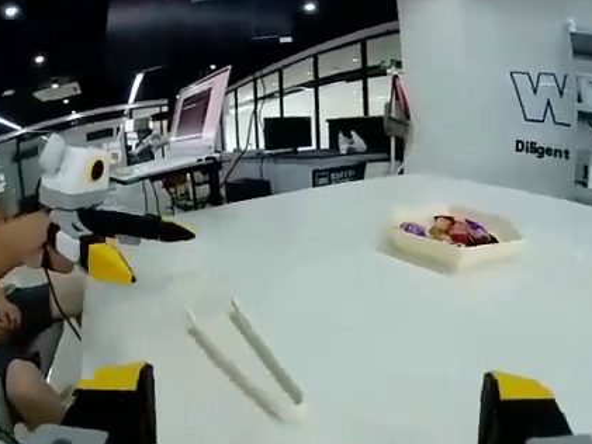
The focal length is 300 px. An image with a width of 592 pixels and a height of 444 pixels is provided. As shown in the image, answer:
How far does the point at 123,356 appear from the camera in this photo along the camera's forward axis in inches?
7.98

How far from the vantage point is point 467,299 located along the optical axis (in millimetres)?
256

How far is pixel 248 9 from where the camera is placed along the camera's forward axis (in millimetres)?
631

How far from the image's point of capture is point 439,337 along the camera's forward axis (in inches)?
8.19

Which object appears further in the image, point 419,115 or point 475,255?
point 419,115

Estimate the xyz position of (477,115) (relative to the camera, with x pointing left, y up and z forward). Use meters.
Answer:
(-1.590, 0.975, 2.159)

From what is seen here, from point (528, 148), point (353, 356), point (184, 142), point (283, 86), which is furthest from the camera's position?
point (283, 86)

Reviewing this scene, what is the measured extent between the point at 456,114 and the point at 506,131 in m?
0.491

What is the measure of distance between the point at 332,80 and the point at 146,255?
13.776ft

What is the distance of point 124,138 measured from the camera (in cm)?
454.3

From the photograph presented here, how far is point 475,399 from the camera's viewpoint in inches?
5.48

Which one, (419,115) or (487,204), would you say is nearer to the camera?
(487,204)

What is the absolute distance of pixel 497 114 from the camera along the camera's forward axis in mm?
2038

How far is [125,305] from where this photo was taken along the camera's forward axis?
28.3 centimetres

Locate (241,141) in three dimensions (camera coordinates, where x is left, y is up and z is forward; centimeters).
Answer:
(107.4, 157.9, 556.6)

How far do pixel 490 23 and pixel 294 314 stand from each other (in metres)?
2.990

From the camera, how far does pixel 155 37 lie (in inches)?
26.27

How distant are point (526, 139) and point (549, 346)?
2575 mm

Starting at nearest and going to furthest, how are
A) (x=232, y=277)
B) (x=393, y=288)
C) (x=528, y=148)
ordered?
(x=393, y=288), (x=232, y=277), (x=528, y=148)

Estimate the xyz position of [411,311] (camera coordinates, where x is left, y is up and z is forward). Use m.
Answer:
(-0.107, -0.083, 0.252)

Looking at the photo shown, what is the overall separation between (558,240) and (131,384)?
23.61 inches

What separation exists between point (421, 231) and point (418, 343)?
0.223 metres
